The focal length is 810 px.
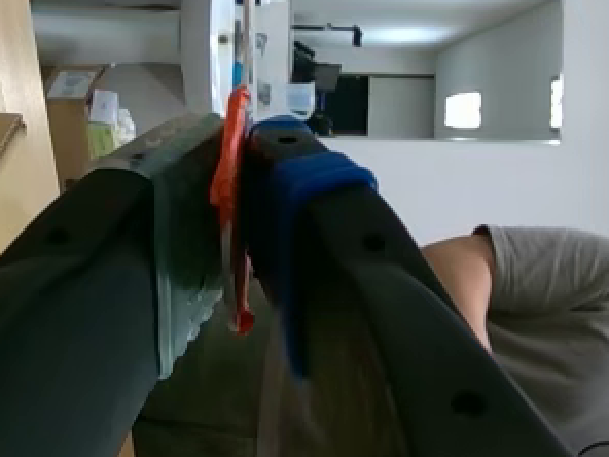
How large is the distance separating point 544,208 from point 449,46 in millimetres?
628

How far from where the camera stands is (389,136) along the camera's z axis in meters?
2.659

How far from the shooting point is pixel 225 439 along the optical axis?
1.134 meters

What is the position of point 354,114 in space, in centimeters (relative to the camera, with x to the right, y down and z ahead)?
(16.9, -38.2, 266.7)

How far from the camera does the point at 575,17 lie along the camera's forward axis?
8.059 feet

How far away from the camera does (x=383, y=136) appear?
2656 mm

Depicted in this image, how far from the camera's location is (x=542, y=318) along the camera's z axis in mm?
1021

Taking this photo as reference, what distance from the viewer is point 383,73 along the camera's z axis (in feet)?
8.865

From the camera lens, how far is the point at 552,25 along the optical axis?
8.216 ft

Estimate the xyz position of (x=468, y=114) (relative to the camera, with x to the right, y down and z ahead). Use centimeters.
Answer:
(55.4, -38.7, 269.9)

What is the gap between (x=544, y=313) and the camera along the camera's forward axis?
3.339 ft

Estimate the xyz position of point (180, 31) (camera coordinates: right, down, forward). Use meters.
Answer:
(-0.358, -0.566, 2.278)

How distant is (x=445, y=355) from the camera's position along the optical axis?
0.234 feet

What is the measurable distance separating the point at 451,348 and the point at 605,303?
1004mm
